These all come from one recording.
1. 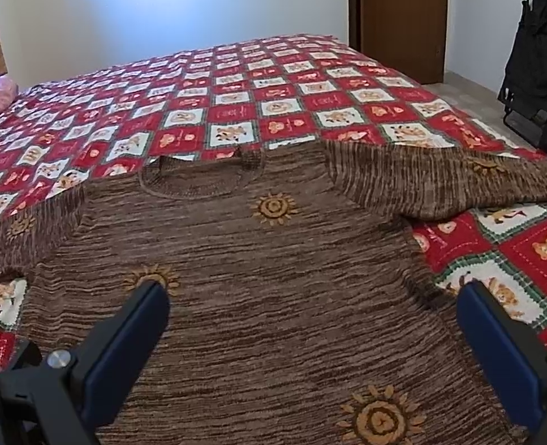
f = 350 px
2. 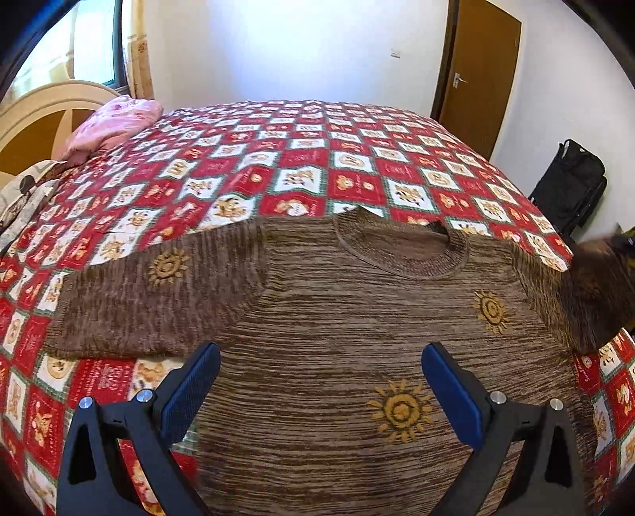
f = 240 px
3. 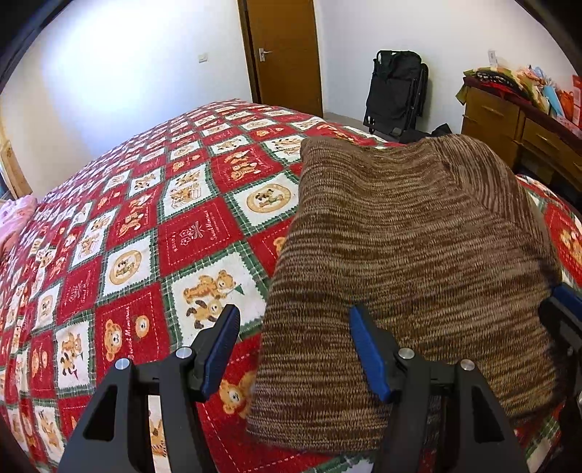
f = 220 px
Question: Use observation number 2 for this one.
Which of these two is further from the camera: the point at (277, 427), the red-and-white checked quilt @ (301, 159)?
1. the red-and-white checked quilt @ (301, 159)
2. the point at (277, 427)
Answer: 1

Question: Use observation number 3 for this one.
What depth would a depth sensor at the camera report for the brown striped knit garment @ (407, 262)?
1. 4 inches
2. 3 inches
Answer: 1

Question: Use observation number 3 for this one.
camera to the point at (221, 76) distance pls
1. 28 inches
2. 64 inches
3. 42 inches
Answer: 2

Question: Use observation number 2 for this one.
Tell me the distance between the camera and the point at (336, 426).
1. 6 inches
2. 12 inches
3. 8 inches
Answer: 1

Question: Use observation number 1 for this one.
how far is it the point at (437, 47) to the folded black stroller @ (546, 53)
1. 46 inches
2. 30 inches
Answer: 1

